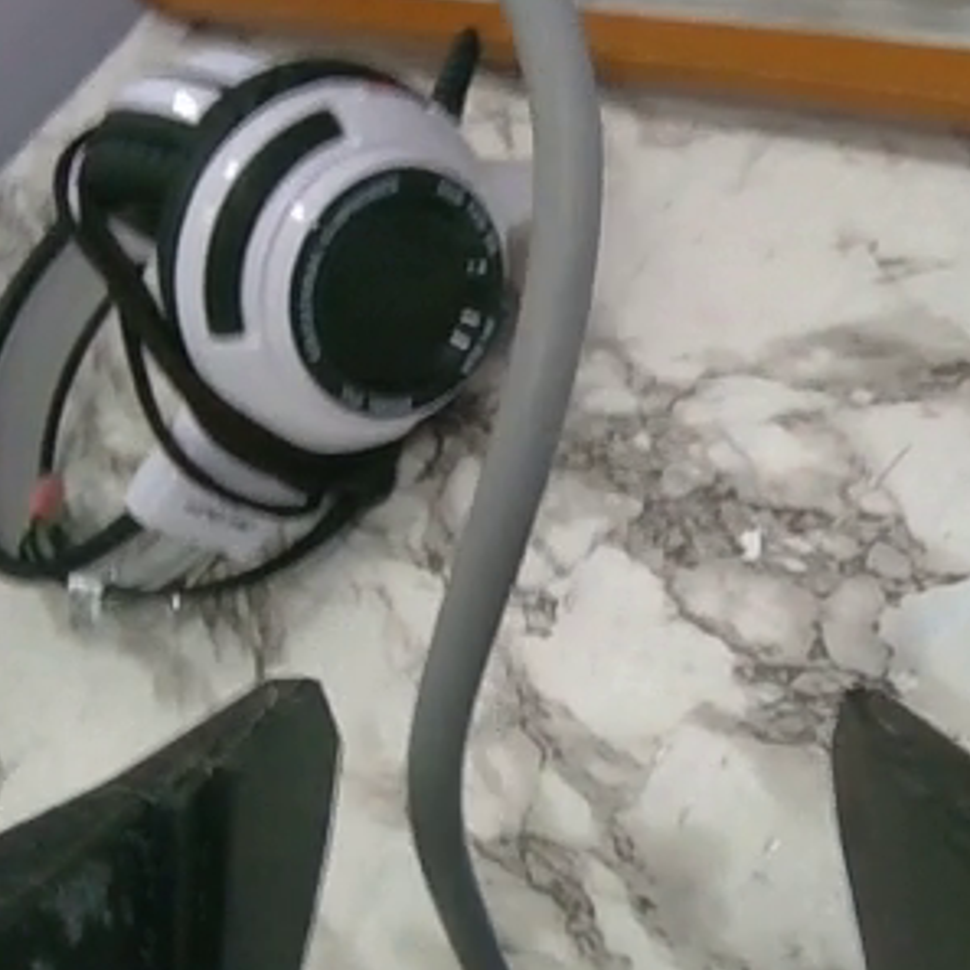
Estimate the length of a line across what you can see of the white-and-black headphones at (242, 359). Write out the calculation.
Real size ≈ 15.0 cm
Edge pixels: (231, 49), (250, 578)
Size in the image = √((250 - 231)² + (578 - 49)²) = 529 px
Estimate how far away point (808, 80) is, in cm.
35.5
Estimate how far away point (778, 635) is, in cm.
30.1
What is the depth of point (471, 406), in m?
0.383
